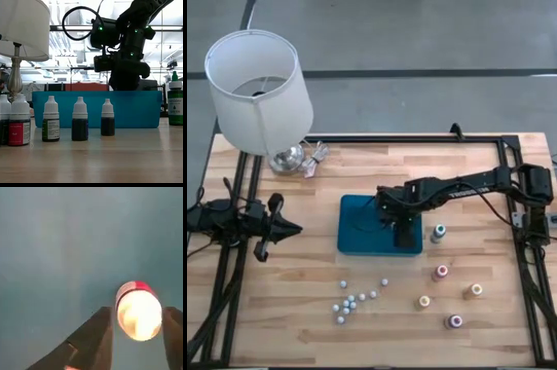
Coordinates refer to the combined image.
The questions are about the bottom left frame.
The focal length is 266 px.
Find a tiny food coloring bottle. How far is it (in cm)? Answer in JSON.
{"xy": [138, 311], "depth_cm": 9.5}
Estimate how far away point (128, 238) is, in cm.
13.4
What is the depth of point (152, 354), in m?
0.14
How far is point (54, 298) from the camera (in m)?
0.14
